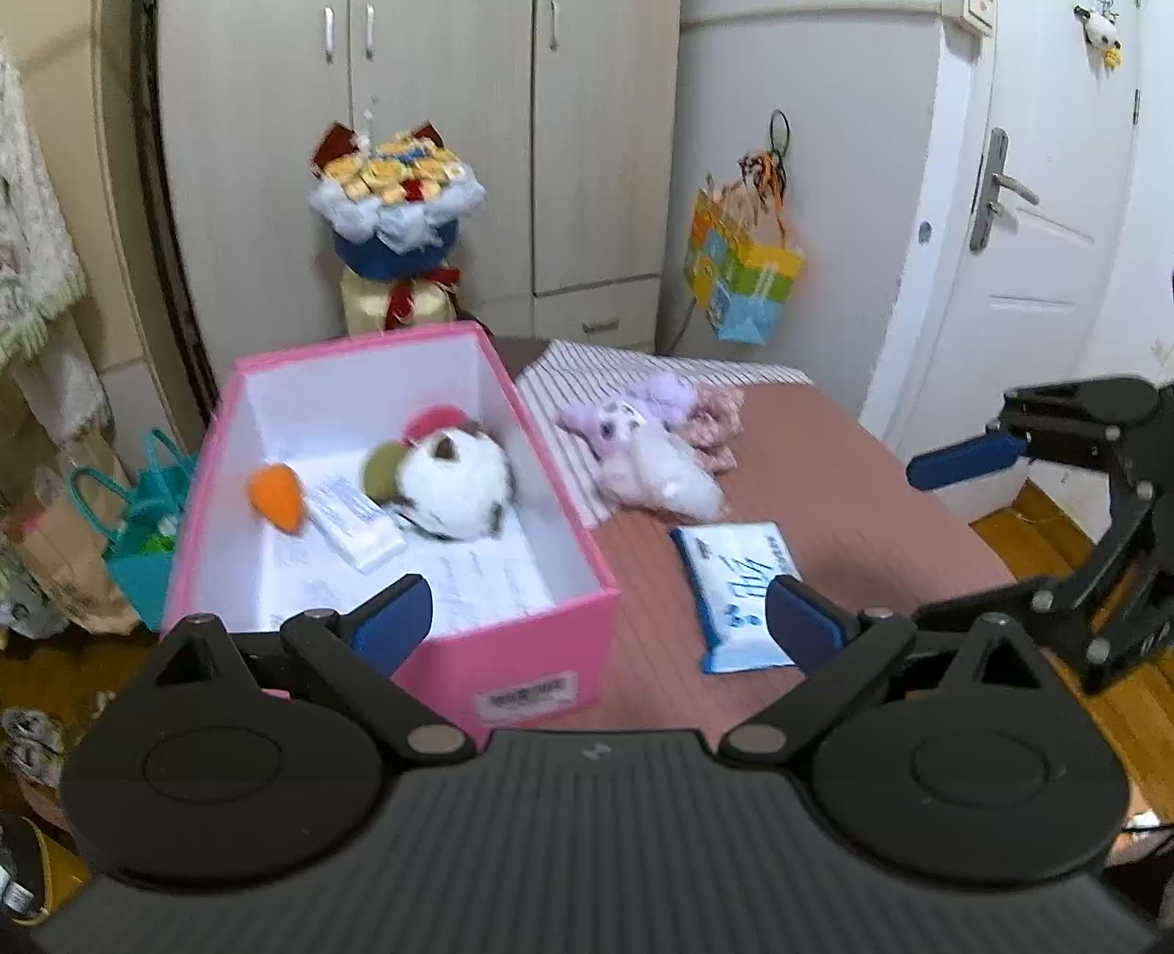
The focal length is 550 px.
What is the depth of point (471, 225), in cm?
100.5
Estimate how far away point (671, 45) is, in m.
0.947
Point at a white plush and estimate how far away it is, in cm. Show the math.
Pixel: (458, 498)
Opposite edges: (397, 474), (510, 493)
Apparent size = sqrt((510 - 397)^2 + (493 - 474)^2) = 115 px
True size ≈ 8.0 cm
Distance = focal length * true size / apparent size = 550 * 8.0 / 115 = 38.3 cm
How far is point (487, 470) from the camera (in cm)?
36.6
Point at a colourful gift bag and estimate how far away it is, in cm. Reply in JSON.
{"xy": [743, 266], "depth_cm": 85.7}
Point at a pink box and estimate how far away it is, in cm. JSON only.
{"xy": [312, 405], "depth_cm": 40.8}
